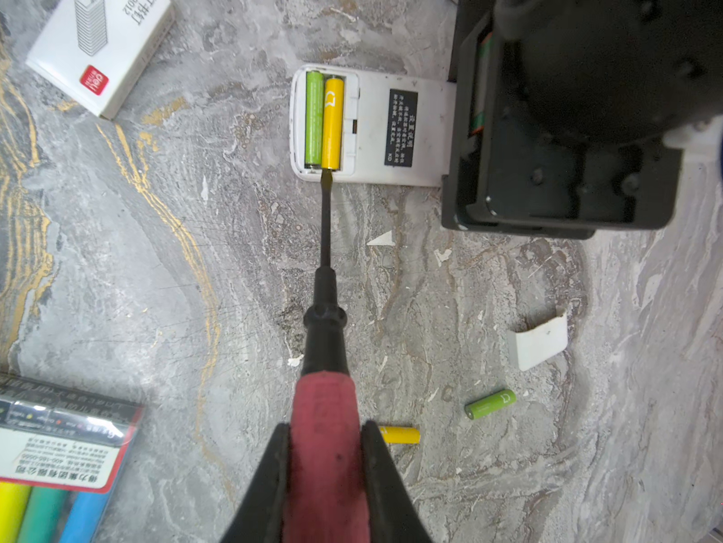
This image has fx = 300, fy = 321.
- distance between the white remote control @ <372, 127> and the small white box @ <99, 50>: 12.7 centimetres.
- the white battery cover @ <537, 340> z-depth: 26.3 centimetres.
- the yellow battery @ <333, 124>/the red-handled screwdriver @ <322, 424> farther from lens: The yellow battery.
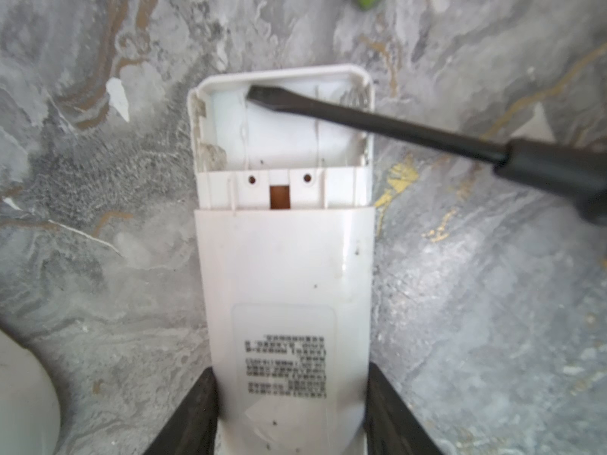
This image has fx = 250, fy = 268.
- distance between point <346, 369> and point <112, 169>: 10.3 centimetres.
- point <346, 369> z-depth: 8.0 centimetres.
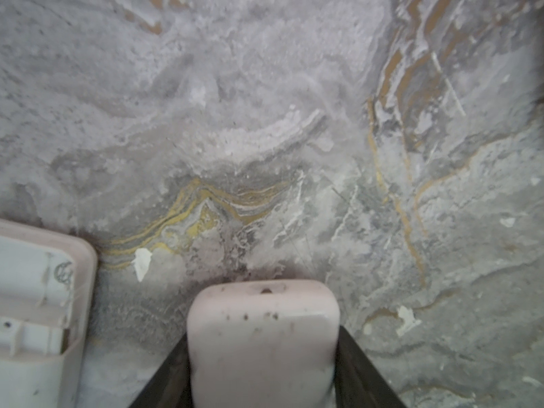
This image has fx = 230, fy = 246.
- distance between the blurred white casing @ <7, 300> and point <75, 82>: 7.3 centimetres.
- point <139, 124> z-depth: 8.0 centimetres.
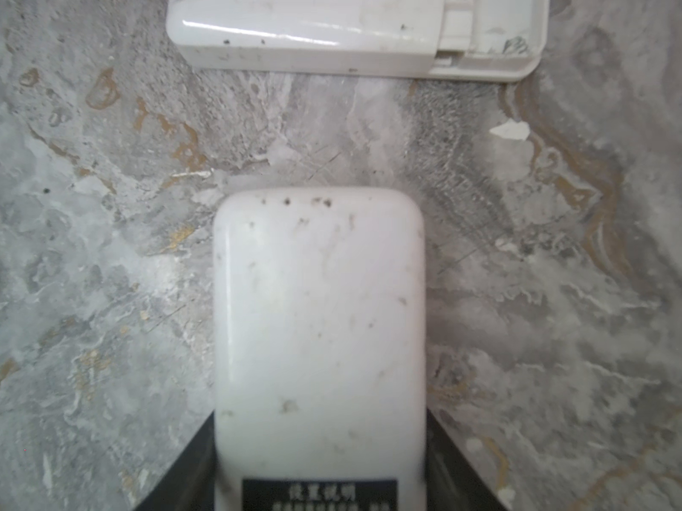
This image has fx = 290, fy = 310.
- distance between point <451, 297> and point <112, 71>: 15.4 centimetres.
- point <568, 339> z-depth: 10.3 centimetres.
